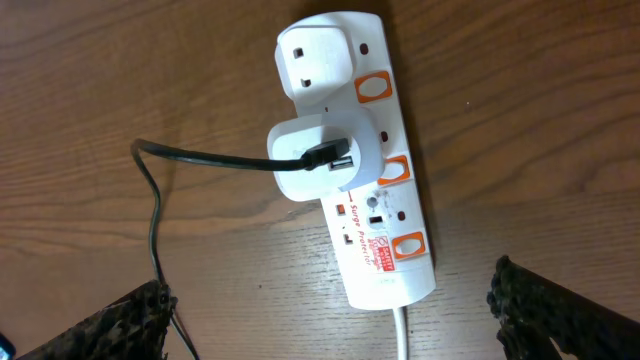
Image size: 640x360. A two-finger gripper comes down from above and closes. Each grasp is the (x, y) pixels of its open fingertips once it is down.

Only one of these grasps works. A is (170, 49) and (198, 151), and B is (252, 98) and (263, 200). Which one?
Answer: B

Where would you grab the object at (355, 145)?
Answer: [[250, 118], [262, 182]]

